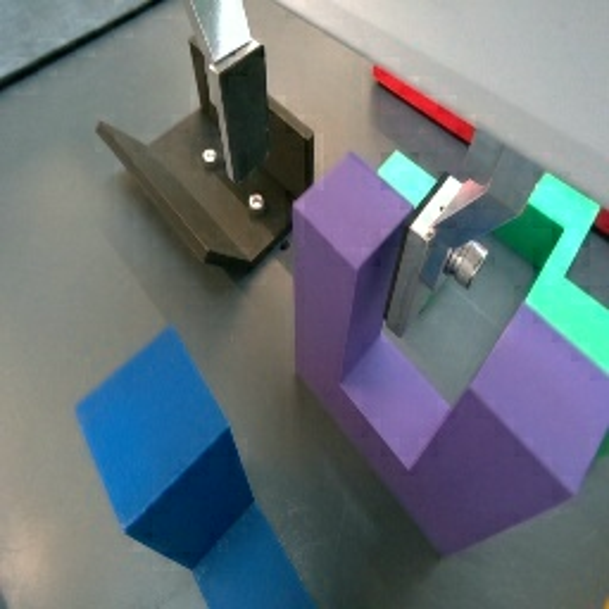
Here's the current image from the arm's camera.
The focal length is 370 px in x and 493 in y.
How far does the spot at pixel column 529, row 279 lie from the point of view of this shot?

It's roughly 23.6 centimetres from the lens.

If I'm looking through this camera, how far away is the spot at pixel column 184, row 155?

Approximately 27.7 centimetres.

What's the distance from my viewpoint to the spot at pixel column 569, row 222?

Estimated at 21.6 centimetres.

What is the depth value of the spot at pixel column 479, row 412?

10.2 centimetres.

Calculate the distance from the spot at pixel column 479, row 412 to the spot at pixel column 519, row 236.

Close to 17.3 centimetres.

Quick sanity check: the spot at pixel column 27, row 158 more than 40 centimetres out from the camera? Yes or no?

No.

